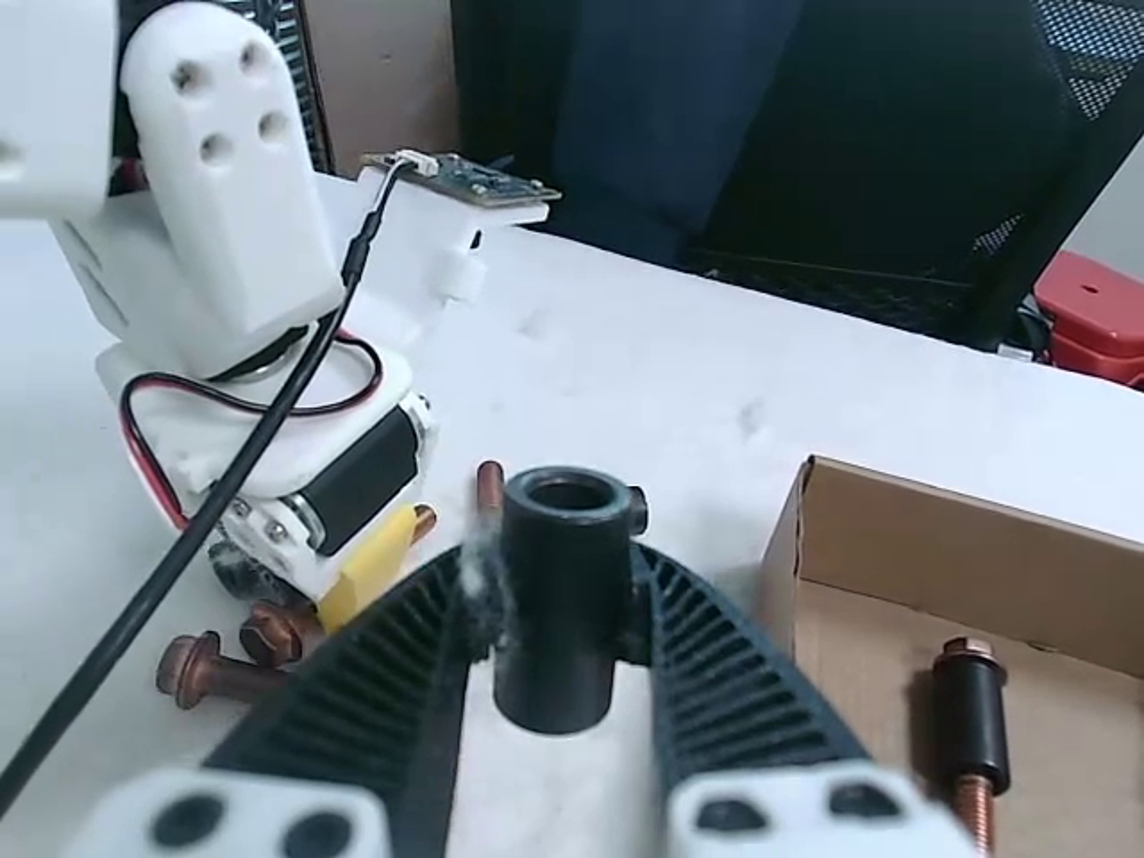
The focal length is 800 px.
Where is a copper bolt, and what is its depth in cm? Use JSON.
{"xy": [192, 671], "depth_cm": 21.1}
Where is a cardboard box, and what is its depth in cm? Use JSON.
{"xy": [883, 567], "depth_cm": 27.9}
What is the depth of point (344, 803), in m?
0.072
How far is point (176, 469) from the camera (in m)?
0.161
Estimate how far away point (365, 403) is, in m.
0.181
